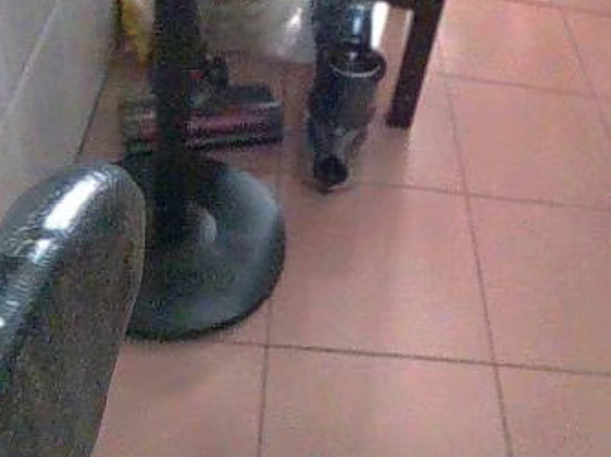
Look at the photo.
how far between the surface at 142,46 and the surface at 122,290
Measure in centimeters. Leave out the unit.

109.5

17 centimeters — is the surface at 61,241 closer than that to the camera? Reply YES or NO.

YES

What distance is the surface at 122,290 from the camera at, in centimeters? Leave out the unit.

9.6

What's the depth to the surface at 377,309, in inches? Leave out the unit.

36.9

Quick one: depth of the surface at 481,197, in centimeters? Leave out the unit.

106.9

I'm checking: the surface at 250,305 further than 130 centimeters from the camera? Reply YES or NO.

NO

